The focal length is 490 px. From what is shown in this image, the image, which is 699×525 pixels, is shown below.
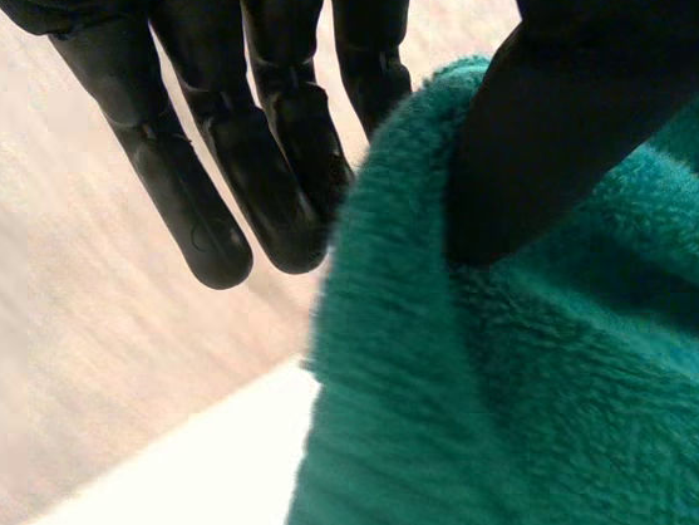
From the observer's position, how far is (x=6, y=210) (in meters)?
0.472

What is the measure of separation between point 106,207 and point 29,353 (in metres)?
0.162

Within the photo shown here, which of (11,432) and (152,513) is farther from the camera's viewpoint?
(11,432)

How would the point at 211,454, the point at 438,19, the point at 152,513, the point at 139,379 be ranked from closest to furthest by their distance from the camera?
1. the point at 152,513
2. the point at 211,454
3. the point at 139,379
4. the point at 438,19

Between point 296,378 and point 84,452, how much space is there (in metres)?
0.229

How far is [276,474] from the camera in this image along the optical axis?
36.8 centimetres

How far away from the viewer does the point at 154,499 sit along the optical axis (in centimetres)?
41.1

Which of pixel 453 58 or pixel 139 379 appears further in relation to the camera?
pixel 453 58

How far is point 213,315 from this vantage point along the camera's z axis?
0.568m

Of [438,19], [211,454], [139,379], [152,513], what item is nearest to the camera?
[152,513]

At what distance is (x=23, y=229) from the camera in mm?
478

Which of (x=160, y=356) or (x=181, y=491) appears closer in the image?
(x=181, y=491)

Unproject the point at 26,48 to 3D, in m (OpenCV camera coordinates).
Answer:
(-0.315, -0.209, 0.484)

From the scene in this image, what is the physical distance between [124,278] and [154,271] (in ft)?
0.102

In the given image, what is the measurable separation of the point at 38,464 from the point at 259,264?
0.304 metres

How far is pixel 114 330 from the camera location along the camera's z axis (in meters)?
0.516

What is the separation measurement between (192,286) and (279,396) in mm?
159

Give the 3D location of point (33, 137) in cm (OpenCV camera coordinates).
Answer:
(-31.1, -12.3, 48.4)

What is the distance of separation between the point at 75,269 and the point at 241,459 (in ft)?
0.855

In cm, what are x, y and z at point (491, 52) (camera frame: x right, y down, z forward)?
(22.6, -33.5, 79.0)

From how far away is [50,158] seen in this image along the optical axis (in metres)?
0.491

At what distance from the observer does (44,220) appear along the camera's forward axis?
0.487 metres

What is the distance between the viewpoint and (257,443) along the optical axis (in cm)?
42.8
